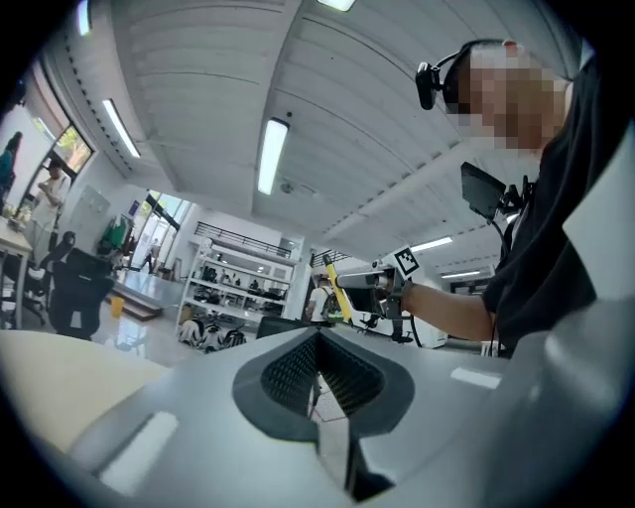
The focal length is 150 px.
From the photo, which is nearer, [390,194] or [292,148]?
[292,148]

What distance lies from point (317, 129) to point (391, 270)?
1.820 meters

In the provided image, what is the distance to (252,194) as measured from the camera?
97.50 inches

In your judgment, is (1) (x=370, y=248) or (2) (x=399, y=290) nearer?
(2) (x=399, y=290)

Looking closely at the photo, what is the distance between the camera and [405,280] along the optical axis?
28.7 centimetres

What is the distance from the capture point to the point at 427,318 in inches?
10.87

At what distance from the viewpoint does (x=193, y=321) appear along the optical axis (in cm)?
186.6

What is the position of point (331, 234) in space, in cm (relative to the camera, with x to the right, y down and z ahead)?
(36.4, -48.3, 355.7)

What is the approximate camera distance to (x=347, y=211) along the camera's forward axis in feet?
9.350

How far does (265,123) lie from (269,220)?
2.375m

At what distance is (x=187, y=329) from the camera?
5.776 ft

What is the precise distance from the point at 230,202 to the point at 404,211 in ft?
12.009

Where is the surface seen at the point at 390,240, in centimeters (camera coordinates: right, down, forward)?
(187.9, -36.2, 359.3)

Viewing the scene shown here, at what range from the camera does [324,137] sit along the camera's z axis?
1.480 meters

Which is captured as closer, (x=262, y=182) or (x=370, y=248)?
(x=262, y=182)

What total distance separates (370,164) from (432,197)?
116.3 centimetres

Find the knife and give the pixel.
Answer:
(334, 290)

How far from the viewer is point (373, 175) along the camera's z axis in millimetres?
1870
